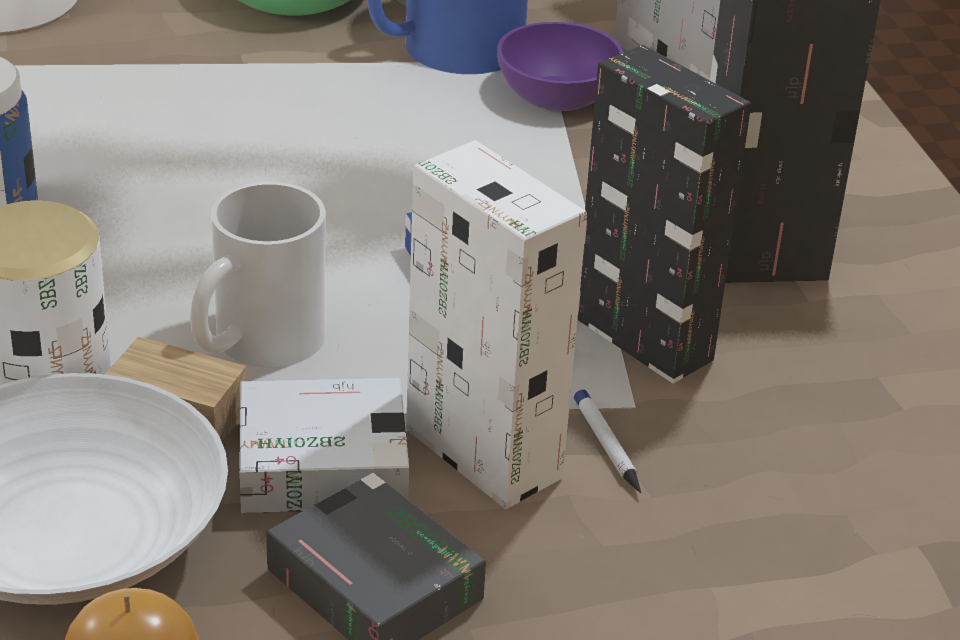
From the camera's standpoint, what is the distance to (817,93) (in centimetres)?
115.4

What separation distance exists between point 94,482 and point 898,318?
0.51m

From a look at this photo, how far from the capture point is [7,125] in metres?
1.19

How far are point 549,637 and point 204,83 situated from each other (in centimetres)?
59.4

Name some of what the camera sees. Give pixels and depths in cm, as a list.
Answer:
- box (492, 320): 99.1 cm

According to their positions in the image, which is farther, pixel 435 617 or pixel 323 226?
pixel 323 226

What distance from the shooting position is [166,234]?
4.095 ft

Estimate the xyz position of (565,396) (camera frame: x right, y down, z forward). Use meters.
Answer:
(0.046, 0.041, 1.034)

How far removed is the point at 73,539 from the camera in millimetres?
1011

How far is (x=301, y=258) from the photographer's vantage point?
3.621ft

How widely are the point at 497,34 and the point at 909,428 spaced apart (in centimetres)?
46.9

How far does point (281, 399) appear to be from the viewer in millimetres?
1070

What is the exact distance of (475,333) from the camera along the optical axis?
3.306 ft

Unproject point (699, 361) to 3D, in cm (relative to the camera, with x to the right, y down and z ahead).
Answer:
(13.1, 2.5, 115.3)

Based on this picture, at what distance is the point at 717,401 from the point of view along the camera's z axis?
1.14m

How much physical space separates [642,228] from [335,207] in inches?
10.07

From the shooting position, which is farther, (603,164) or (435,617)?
(603,164)

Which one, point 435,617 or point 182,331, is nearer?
point 435,617
